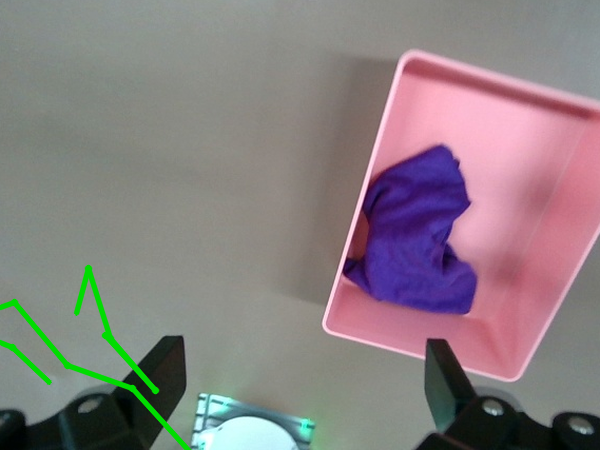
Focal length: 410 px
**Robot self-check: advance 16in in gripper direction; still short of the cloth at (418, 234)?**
No

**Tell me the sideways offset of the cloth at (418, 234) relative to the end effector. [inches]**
Right by 4.3in

